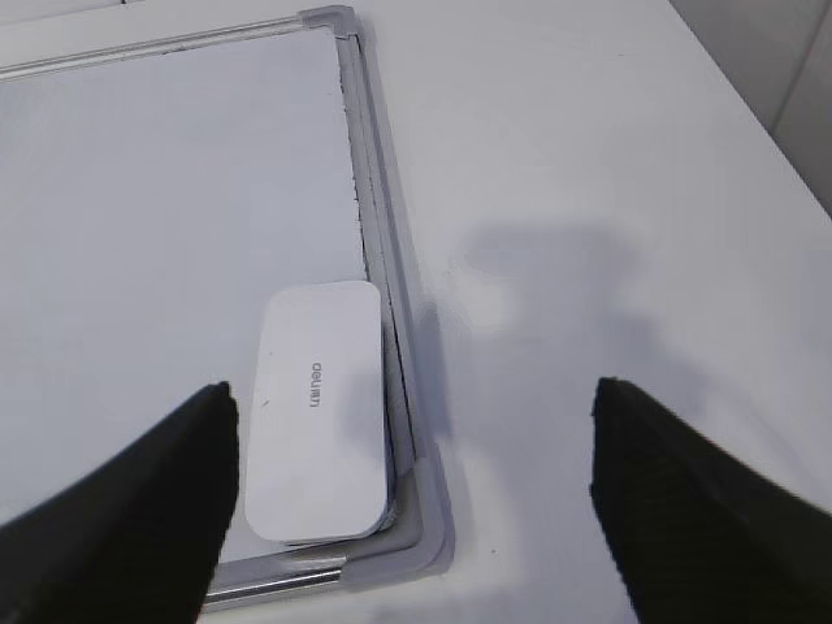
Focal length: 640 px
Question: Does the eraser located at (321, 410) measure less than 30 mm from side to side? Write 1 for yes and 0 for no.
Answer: 0

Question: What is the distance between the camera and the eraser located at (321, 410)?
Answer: That's 29.0 cm.

